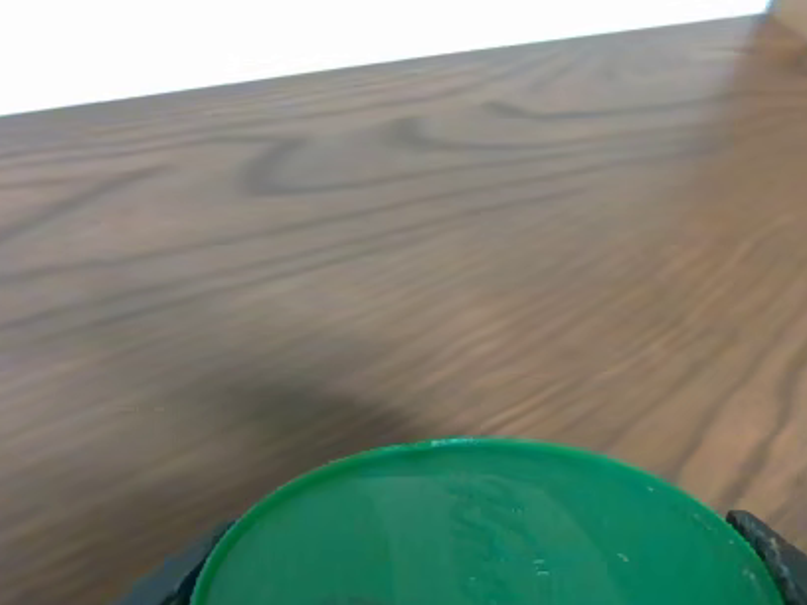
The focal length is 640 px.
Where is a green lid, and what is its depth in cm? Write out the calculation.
Location: (455, 572)
Edge pixels: (202, 571), (764, 571)
Span in pixels = 764 − 202 = 562 px
True span ≈ 6.2 cm
Depth = focal length × true span ÷ span in pixels = 640 × 6.2 ÷ 562 = 7.1 cm
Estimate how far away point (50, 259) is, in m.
0.268
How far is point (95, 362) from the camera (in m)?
0.240
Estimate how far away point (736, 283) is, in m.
0.346
